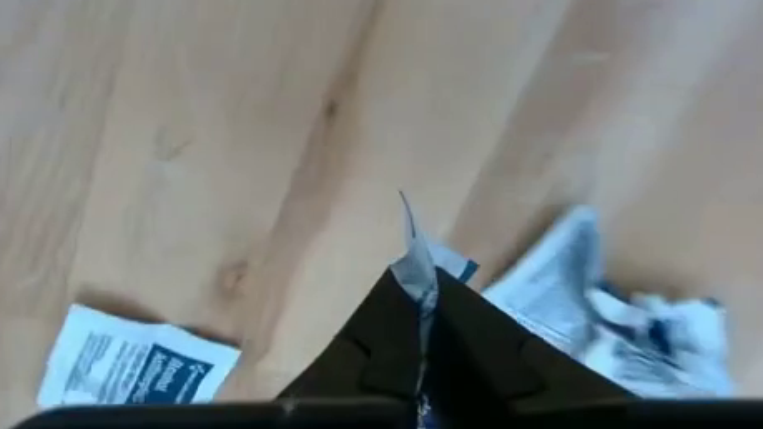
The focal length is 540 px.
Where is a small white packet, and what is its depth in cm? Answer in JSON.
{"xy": [122, 361], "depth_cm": 15.6}
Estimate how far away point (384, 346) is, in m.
0.07
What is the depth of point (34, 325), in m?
0.15
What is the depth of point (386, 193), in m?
0.14
